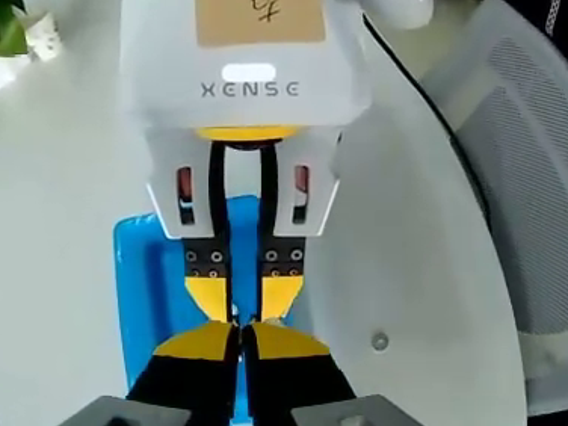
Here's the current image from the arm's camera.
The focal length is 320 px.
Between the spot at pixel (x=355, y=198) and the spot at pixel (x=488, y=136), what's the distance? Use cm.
19.3 cm.
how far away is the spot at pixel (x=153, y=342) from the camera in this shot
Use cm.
23.7 cm.
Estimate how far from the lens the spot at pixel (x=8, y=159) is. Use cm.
30.6 cm.
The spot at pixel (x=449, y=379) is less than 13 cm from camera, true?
No.
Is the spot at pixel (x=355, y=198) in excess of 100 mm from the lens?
Yes.
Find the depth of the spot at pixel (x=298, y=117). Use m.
0.063 m.
